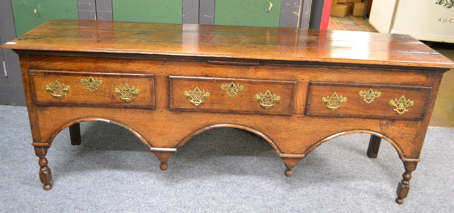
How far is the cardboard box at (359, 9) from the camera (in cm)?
664.8
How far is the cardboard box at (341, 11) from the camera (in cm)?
652.0
